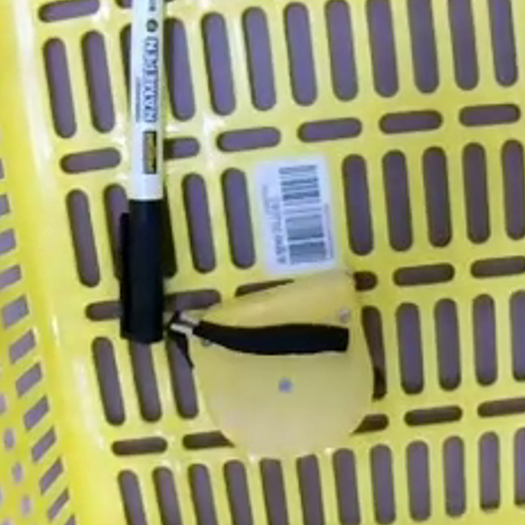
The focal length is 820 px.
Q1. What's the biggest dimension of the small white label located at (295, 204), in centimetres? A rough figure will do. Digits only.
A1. 4

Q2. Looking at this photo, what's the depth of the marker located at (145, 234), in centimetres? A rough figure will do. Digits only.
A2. 27

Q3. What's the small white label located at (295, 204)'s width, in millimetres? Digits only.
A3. 25

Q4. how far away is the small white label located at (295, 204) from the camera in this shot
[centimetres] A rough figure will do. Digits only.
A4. 28

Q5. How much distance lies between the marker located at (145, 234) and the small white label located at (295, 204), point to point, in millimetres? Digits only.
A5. 51

